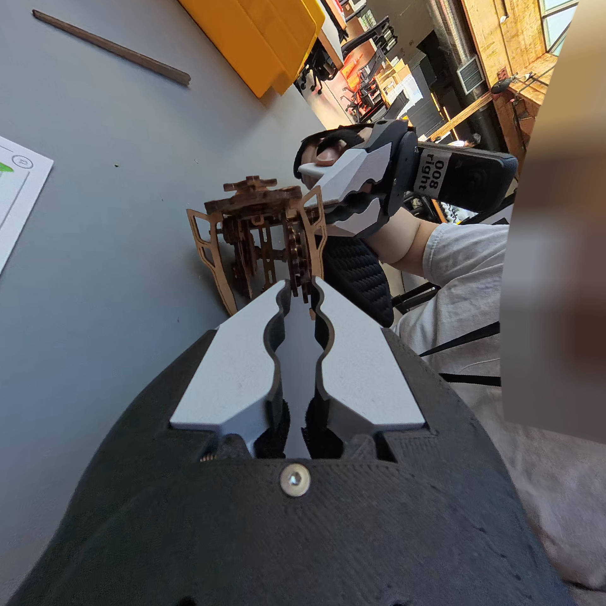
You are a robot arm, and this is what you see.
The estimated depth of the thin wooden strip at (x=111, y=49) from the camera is 17.9 cm.
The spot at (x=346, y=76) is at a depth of 493.5 cm.
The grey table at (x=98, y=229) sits 12.9 cm from the camera.
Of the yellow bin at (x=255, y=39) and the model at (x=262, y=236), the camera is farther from the yellow bin.
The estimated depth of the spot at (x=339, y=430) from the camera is 7.2 cm.
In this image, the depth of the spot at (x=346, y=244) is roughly 32.8 cm.
